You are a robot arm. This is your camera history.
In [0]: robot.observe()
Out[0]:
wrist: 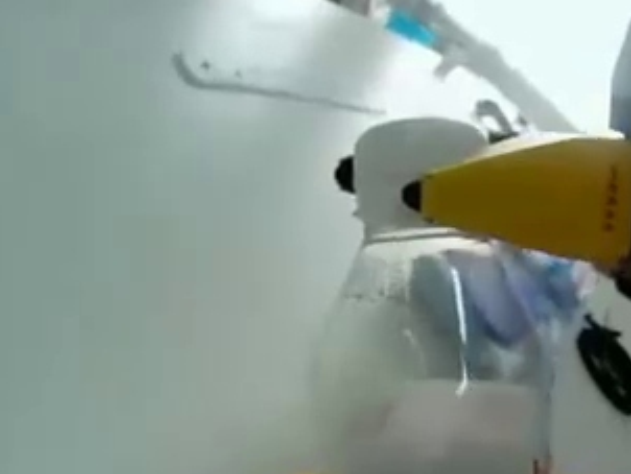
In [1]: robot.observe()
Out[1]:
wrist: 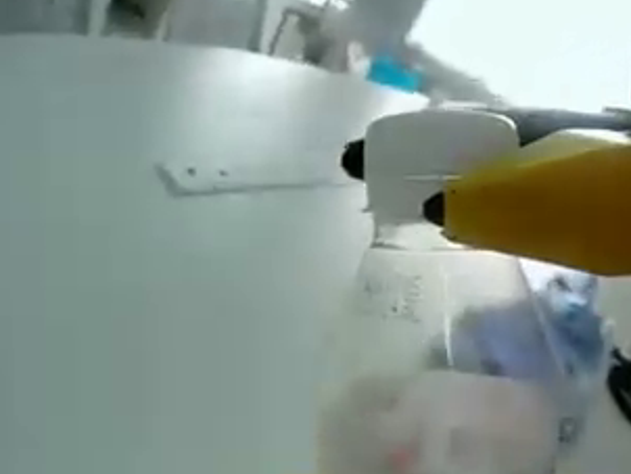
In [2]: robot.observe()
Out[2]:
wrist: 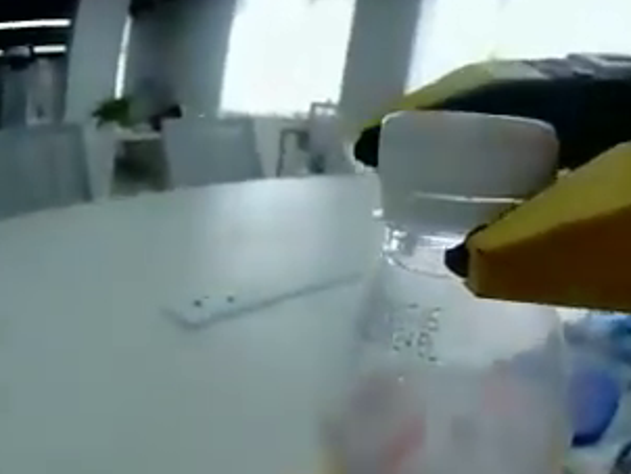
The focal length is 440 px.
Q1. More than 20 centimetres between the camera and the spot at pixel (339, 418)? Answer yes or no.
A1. no

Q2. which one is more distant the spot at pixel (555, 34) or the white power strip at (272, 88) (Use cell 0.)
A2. the spot at pixel (555, 34)

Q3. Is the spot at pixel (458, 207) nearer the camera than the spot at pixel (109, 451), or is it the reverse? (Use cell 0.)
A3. the spot at pixel (458, 207)

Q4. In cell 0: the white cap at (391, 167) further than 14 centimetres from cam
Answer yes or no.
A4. no

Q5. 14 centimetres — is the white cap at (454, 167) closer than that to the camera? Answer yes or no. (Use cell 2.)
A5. yes

